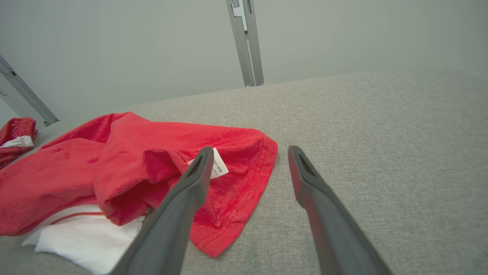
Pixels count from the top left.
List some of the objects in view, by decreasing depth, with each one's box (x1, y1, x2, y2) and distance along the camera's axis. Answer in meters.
- red cloth: [0, 112, 277, 257], 0.175 m
- white cloth: [22, 205, 144, 275], 0.175 m

